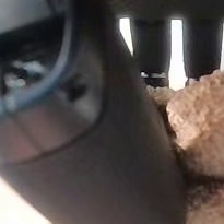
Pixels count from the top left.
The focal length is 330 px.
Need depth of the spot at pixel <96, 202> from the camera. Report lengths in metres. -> Somewhere near 0.065 metres.
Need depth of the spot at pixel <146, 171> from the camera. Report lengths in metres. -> Somewhere near 0.066 metres.
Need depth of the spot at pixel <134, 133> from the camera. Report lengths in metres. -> Somewhere near 0.062 metres.
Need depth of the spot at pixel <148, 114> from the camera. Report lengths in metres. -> Somewhere near 0.066 metres.
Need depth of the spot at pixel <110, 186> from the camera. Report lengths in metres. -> Somewhere near 0.063 metres.
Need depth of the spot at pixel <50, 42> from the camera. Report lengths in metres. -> Somewhere near 0.054 metres.
